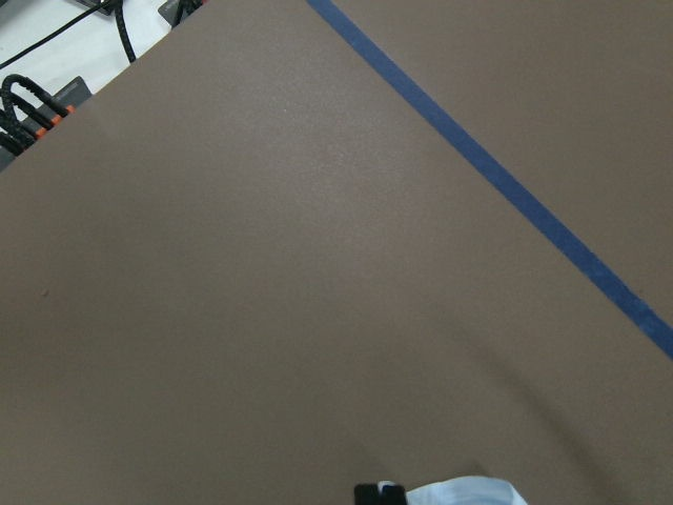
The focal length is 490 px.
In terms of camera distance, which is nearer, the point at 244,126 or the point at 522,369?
the point at 522,369

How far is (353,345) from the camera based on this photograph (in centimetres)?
22.5

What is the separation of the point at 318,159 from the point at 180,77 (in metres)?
0.10

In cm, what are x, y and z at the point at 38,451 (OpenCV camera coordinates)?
(-14.5, 9.8, 23.5)

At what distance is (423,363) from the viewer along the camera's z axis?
219 millimetres

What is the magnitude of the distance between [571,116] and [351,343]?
0.501ft

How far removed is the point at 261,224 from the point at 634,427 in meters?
0.19

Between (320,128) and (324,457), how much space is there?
0.524ft

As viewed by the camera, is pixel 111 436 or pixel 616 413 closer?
pixel 616 413

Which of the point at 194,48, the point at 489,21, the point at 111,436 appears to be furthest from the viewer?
the point at 194,48

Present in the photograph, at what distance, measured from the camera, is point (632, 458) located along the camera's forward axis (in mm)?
199

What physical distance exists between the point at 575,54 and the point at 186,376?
9.81 inches

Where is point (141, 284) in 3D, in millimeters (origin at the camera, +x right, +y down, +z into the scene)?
(-100, 17, 248)

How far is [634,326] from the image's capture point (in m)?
0.21

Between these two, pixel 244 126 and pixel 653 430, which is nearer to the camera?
pixel 653 430

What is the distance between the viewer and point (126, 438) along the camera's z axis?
231 mm

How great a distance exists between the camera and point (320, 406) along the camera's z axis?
221 millimetres

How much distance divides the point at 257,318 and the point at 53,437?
115 mm

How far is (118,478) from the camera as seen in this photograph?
0.744ft

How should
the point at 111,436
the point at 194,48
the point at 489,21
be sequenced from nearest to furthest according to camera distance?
1. the point at 111,436
2. the point at 489,21
3. the point at 194,48

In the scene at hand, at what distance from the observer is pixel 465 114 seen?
0.24m

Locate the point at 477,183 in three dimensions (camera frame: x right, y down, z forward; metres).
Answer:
(0.068, -0.033, 0.235)

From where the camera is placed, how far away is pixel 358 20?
26.6 centimetres
